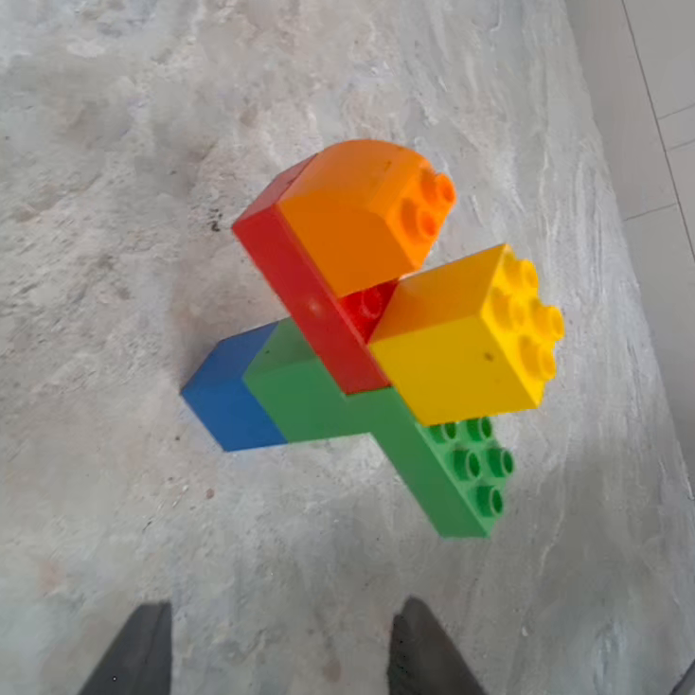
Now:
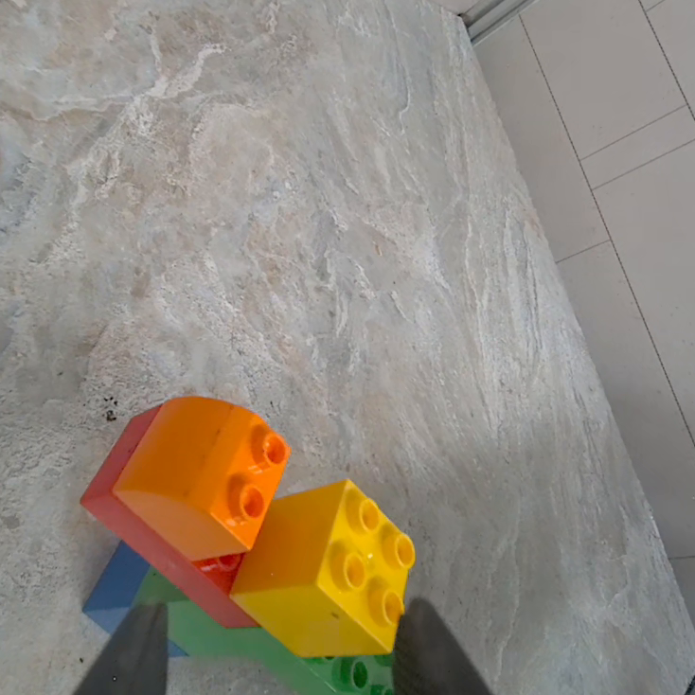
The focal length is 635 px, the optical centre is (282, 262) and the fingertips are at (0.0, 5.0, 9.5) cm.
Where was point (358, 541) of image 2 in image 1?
[517, 295]
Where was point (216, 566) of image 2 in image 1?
[360, 310]
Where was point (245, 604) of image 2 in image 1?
[382, 355]
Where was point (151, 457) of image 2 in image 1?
[321, 178]
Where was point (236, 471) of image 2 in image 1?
[408, 196]
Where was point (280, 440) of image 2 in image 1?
[449, 184]
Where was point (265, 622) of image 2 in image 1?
[398, 379]
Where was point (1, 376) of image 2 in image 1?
[121, 157]
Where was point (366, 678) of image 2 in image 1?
[479, 471]
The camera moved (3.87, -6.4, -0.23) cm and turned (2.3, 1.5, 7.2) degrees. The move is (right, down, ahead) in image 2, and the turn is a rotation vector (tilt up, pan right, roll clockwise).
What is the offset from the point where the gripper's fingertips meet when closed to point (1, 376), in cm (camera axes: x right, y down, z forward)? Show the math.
Same point in image 1: (121, 157)
Lens distortion: small, but non-square pixels can throw off triangulation
Depth ≈ 25.9 cm
Right of the camera ≈ -11.4 cm
Down from the camera ≈ 4.3 cm
From the fingertips = (right, down, depth) - fingertips = (-11.4, 4.3, 25.9) - (0.0, 5.0, 9.5) = (-11.4, -0.7, 16.4) cm
Between the fingers? no
